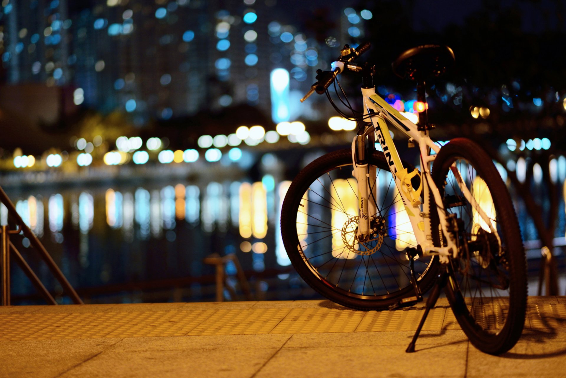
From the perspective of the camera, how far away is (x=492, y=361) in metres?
2.28

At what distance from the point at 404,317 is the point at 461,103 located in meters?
7.43

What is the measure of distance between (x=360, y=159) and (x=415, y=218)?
488 mm

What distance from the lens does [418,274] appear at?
317 centimetres

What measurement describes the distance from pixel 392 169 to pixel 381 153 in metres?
0.25

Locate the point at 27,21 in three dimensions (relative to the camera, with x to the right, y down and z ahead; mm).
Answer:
(-26482, -17375, 65625)

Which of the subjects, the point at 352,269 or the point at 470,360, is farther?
the point at 352,269

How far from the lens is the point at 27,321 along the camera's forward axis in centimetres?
350

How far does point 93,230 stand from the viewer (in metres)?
42.2

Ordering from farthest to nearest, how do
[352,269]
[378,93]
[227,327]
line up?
[352,269] → [378,93] → [227,327]

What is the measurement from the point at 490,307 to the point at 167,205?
54140 millimetres

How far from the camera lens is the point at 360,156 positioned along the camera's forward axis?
3205 millimetres

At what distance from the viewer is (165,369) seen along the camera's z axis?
8.02 feet

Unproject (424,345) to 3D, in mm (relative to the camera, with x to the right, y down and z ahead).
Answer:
(575, 637, 2582)

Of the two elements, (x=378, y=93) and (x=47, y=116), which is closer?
(x=378, y=93)

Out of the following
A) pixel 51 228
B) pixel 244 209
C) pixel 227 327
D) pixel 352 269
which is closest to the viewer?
pixel 227 327

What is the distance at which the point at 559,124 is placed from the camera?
9.75 m

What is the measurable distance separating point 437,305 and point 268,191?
61.9 metres

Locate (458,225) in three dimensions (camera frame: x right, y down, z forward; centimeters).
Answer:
(67, 14, 243)

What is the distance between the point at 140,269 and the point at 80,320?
27.1 metres

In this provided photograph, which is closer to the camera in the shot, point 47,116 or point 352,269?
point 352,269

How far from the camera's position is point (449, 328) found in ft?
9.26

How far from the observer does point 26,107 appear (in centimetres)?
6494
